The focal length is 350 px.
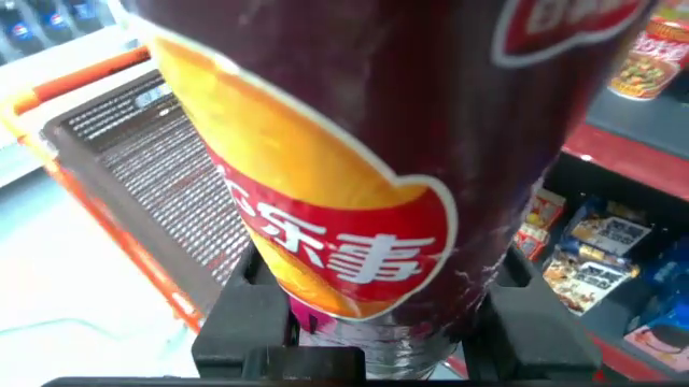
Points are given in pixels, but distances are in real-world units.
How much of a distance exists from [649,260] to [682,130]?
1.139 feet

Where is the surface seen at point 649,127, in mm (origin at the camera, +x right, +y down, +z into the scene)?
(389, -92, 442)

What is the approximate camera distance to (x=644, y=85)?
46.3 centimetres

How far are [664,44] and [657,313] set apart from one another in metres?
0.443

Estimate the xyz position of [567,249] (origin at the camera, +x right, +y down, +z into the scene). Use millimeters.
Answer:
(409, 93, 636)

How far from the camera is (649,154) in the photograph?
0.423m

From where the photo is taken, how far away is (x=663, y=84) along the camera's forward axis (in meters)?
0.458

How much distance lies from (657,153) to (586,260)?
274mm

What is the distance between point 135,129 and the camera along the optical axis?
598mm

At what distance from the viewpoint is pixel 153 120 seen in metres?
0.611

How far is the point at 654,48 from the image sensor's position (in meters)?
0.425

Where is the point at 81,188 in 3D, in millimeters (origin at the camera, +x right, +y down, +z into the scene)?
(-379, -15, 500)

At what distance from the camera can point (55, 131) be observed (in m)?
0.569

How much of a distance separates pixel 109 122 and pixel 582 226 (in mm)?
872

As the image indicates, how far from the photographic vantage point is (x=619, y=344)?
2.079 feet

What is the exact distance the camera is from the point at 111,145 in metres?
0.576

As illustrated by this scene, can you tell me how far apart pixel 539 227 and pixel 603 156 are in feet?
0.850

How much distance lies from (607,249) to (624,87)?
325 mm
